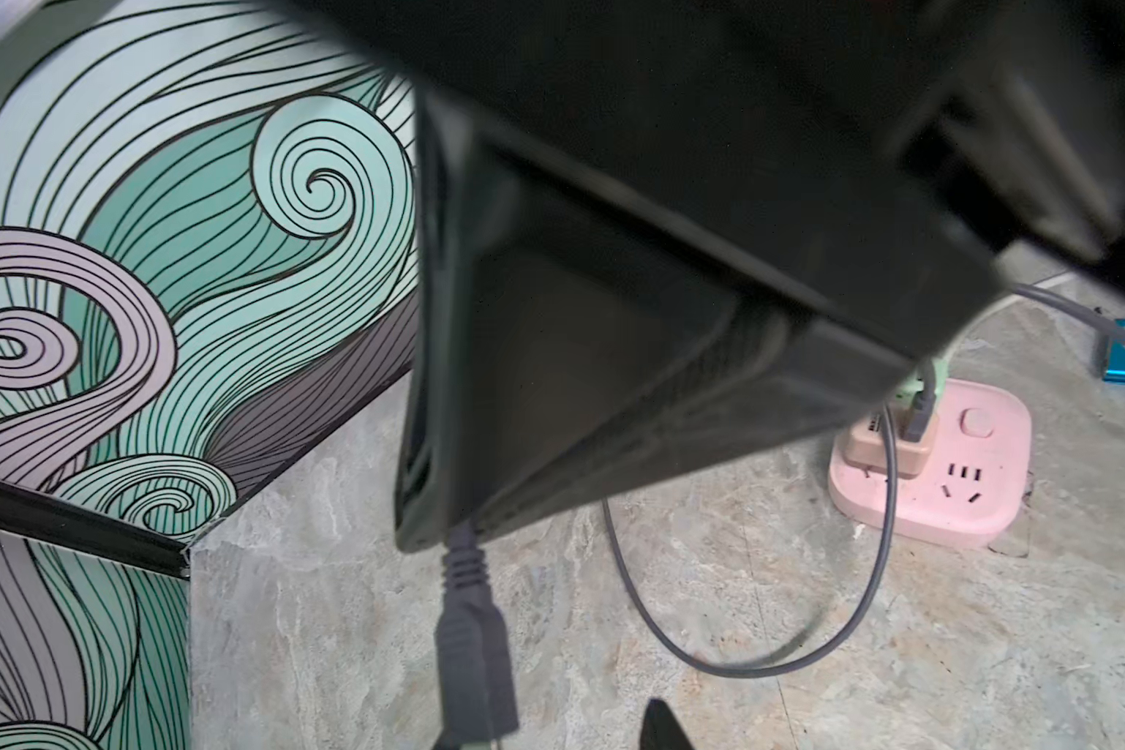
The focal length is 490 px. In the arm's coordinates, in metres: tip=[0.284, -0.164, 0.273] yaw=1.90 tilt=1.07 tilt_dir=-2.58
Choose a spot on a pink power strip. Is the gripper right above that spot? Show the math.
Pink power strip: pixel (959, 503)
Where the gripper would land: (557, 717)
Gap right in the picture: about 0.158 m
Gap up in the picture: about 0.113 m
Picture right, in the arm's axes = (cos(yaw), sin(yaw)) = (cos(1.90), sin(1.90)) = (-0.323, 0.946)
Picture up, in the arm's axes = (-sin(yaw), cos(yaw)) = (-0.946, -0.323)
Move = gap right * picture right + gap up * picture up = 0.158 * (-0.323, 0.946) + 0.113 * (-0.946, -0.323) = (-0.158, 0.113) m
New position = tip + move = (0.284, -0.164) + (-0.158, 0.113) = (0.126, -0.051) m
Distance to move = sqrt((-0.158)^2 + 0.113^2) = 0.194 m
Lined up (within 0.02 m)? 0.194 >= 0.02, so no
